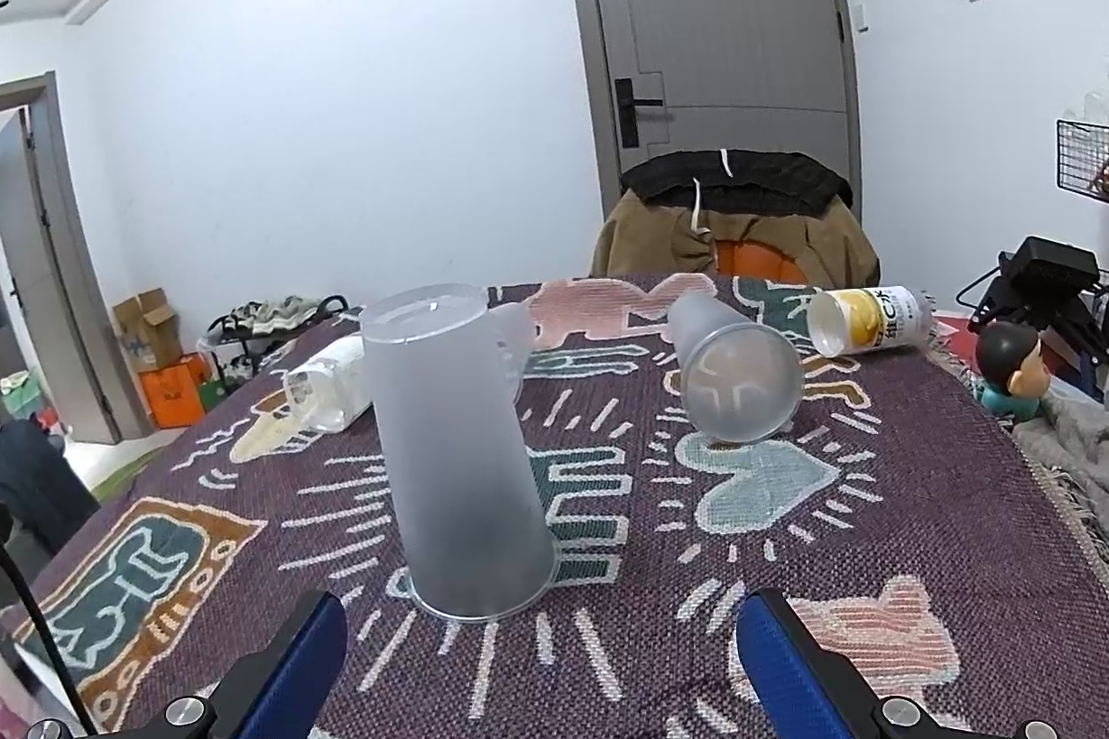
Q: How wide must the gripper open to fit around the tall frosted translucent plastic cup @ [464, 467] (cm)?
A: Something like 6.4 cm.
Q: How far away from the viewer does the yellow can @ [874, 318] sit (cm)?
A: Its depth is about 43.4 cm.
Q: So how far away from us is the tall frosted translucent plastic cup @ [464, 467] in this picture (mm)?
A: Estimated at 240 mm.
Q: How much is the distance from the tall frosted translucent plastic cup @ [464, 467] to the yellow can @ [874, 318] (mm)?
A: roughly 411 mm
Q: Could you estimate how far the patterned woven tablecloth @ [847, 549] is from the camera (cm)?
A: About 26.4 cm from the camera.
